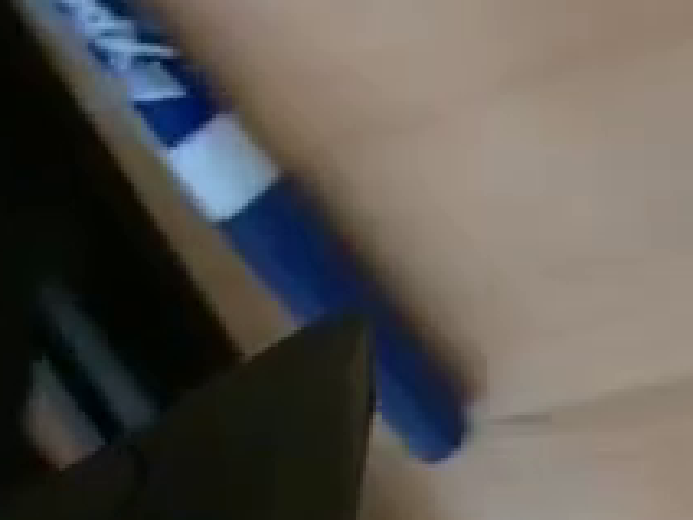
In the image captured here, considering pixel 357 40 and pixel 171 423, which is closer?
pixel 171 423

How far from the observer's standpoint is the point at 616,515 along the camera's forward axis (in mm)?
156

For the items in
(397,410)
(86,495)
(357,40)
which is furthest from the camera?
(397,410)

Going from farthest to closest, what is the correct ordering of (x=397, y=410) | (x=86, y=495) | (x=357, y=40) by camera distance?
(x=397, y=410), (x=357, y=40), (x=86, y=495)

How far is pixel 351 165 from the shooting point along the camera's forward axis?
142 mm

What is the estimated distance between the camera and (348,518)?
3.99 inches

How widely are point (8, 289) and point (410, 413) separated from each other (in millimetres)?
56

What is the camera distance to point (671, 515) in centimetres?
15.2

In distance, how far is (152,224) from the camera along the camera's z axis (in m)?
0.164

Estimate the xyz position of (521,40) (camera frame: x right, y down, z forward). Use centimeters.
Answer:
(2.1, -2.6, 12.3)

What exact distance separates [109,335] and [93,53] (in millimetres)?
41

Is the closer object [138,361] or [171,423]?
[171,423]

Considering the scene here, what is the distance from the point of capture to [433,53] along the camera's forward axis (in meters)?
0.129

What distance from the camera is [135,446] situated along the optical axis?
0.077m

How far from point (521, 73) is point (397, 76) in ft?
0.053

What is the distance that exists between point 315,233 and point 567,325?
37 millimetres

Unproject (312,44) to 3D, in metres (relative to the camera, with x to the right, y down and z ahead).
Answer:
(-0.004, -0.027, 0.135)

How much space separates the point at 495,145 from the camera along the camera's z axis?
13.2 centimetres

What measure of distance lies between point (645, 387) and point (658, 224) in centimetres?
2.6

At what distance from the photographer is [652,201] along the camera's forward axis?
12.8 centimetres

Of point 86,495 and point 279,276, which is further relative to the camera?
point 279,276

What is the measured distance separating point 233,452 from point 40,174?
8.8 centimetres

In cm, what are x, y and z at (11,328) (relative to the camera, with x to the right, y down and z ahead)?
(-4.2, 0.8, 14.4)
